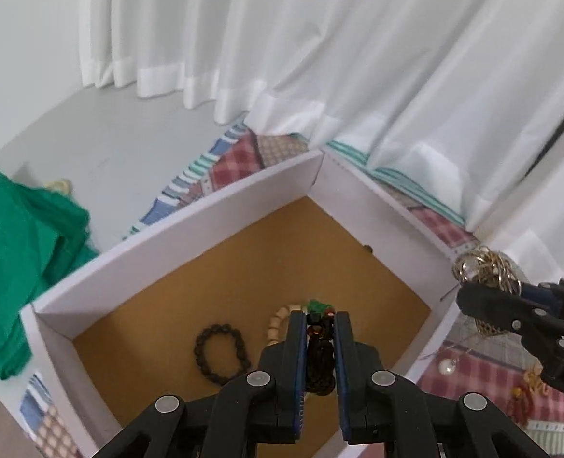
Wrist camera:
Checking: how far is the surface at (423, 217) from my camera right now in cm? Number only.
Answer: 53.8
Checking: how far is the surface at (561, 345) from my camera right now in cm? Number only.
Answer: 7.1
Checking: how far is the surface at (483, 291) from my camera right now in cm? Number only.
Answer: 11.9
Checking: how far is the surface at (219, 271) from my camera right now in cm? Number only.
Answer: 39.4
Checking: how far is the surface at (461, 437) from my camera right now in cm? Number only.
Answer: 4.8
